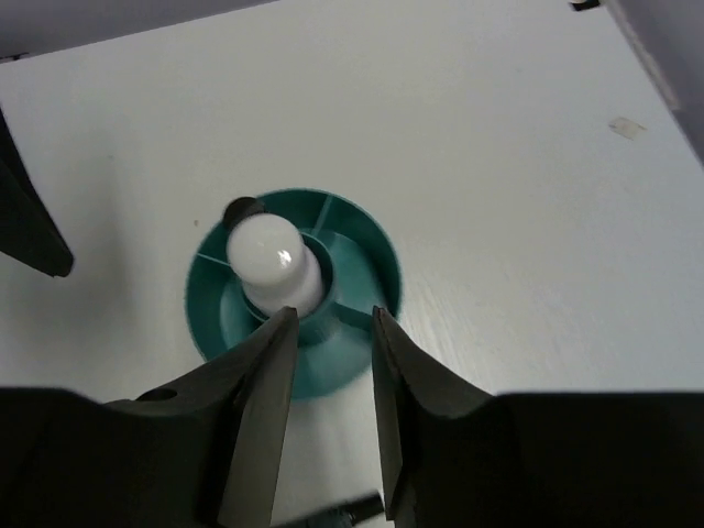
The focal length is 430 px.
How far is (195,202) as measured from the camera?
0.42 m

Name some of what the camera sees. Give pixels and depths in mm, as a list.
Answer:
- tub [369, 259]: 353 mm

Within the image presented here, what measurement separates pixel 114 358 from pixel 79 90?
0.30 m

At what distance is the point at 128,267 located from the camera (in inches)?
15.73

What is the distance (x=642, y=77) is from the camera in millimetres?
450

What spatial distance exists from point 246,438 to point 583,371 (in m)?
0.36

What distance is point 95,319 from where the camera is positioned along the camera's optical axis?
386mm

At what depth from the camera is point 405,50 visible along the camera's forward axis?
468 millimetres

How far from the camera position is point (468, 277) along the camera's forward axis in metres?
0.39

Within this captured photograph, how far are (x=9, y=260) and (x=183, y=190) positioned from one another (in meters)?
0.17

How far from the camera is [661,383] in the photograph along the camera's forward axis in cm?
35.9

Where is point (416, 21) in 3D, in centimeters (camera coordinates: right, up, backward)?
(7.2, 28.0, -48.0)

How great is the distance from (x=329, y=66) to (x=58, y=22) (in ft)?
1.06

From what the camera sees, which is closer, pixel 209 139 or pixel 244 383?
pixel 244 383

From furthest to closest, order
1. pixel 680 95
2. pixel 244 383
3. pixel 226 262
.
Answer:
pixel 680 95, pixel 226 262, pixel 244 383

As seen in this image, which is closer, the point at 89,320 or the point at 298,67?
the point at 89,320

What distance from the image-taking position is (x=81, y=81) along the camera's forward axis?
18.34 inches

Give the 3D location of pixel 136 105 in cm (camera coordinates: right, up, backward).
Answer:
(-22.9, 17.6, -45.5)
